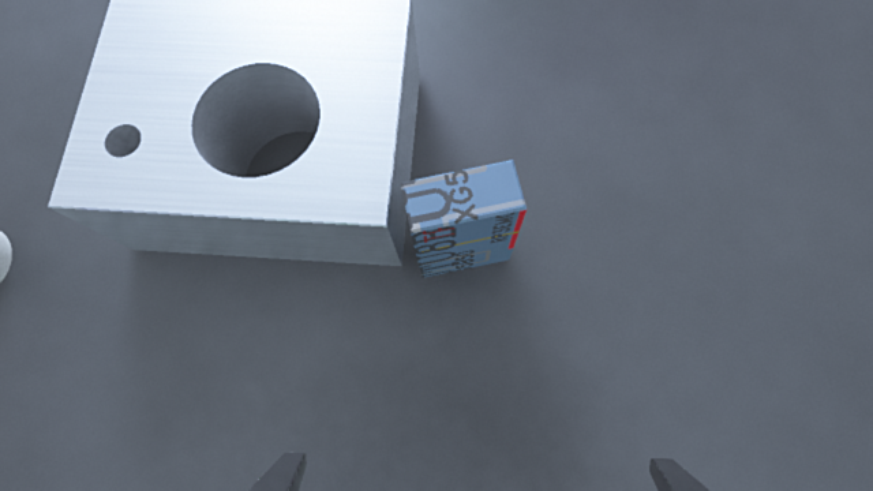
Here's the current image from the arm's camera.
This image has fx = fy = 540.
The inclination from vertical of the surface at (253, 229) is 0 deg.
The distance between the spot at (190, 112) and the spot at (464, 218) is 103 mm.
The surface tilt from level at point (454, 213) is 1 deg.
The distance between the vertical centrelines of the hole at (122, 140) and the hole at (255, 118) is 46 mm.
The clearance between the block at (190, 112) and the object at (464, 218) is 4 mm.
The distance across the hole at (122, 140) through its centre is 13 mm.
